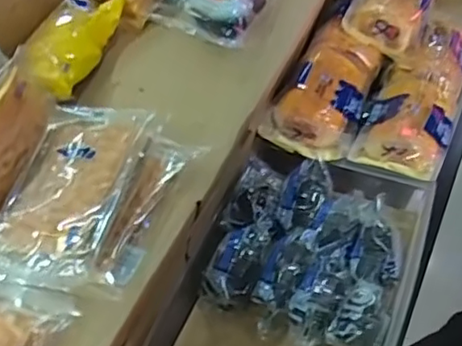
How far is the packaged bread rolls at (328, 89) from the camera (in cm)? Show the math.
Endpoints: (338, 17), (263, 138)
True span ≈ 16.1 cm
Span in the image = √((338 - 263)² + (138 - 17)²) = 142 px
Focal length ≈ 600 px
Depth = focal length · true span / span in the image = 600 · 16.1 / 142 = 68.0 cm
